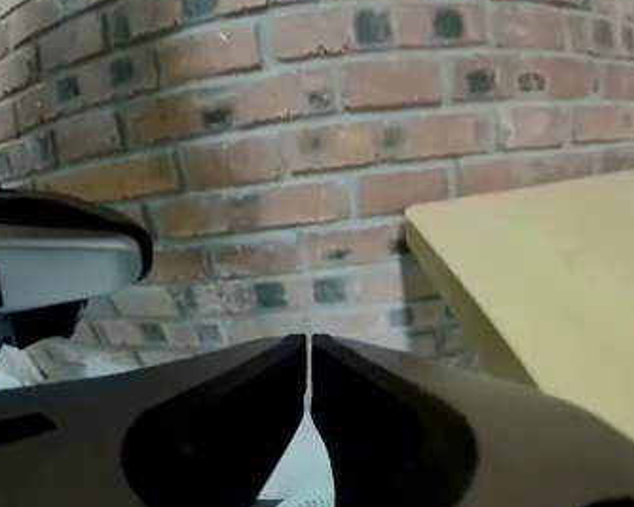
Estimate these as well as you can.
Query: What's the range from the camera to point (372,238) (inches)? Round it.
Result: 13 in
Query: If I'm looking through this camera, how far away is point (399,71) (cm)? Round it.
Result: 25 cm
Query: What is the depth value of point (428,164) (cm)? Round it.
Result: 30 cm
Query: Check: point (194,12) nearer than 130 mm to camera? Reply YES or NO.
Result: NO
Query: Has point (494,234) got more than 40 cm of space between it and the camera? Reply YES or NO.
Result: NO
